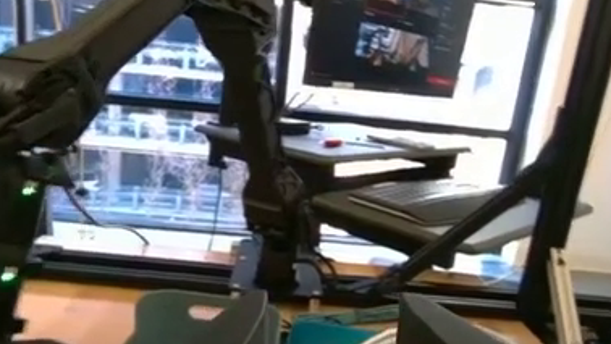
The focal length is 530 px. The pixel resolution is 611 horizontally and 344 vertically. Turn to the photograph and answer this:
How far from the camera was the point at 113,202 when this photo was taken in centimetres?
341.9

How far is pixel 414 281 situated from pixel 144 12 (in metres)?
0.53

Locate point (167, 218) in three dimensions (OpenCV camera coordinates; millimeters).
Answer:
(-929, 317, 3455)

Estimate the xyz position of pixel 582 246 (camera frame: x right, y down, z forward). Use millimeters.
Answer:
(1730, 470, 3307)

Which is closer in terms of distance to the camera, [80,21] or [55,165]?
[55,165]

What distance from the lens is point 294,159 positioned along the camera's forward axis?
1.06 meters

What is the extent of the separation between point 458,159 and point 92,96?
45.91 inches

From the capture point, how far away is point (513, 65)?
3.43 metres

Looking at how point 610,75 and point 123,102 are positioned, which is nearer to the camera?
point 610,75

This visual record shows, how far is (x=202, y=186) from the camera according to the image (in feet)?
11.34

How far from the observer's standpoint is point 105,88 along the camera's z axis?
40.2 cm

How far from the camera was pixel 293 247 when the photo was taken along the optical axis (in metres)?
0.72

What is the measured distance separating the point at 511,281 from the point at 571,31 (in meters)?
2.90

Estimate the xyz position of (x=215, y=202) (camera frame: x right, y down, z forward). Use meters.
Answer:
(-0.605, 0.210, 3.485)

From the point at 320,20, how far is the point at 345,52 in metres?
0.10

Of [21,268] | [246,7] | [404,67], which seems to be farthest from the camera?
[404,67]

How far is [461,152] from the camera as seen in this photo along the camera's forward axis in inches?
55.24

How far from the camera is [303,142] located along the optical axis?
45.33 inches

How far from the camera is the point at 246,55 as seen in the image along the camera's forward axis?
571 millimetres

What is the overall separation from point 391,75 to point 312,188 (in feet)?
1.21

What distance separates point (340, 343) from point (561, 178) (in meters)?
0.38

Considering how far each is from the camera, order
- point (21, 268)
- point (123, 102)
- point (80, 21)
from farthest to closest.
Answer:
point (123, 102) > point (80, 21) > point (21, 268)
